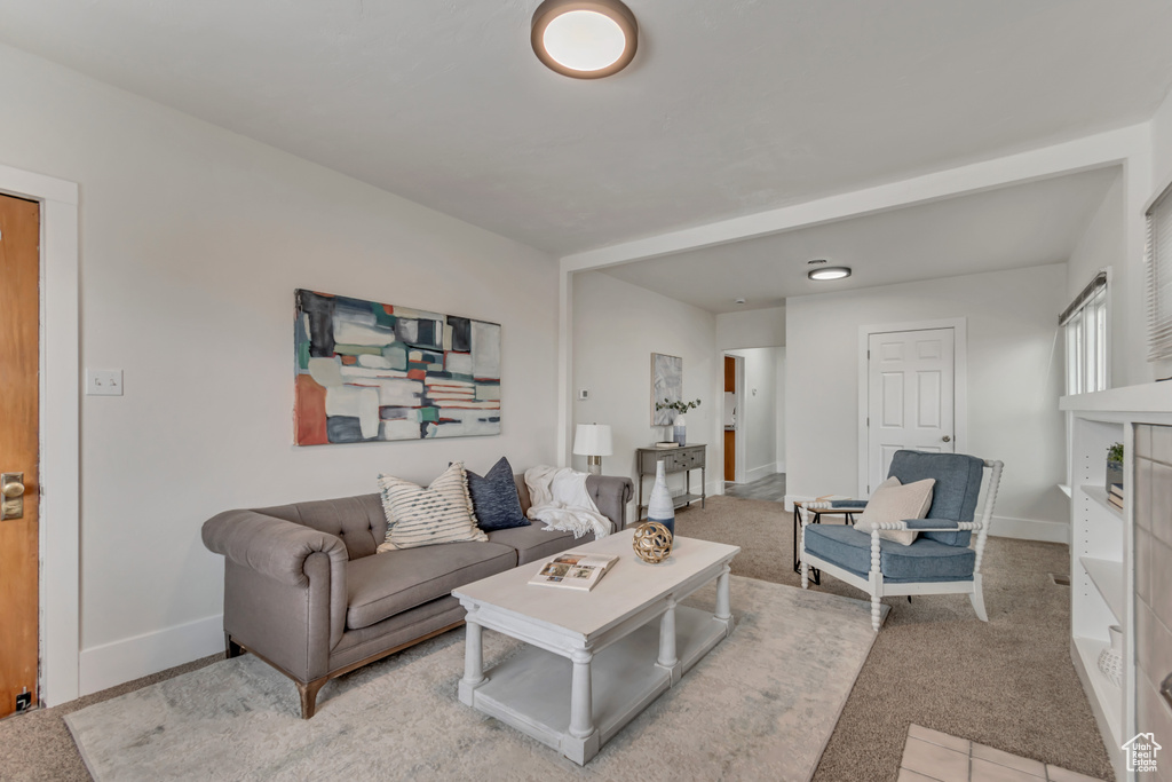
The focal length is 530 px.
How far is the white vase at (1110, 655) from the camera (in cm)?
193.0
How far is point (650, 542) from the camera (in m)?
2.463
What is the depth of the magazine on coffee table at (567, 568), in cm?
227.5
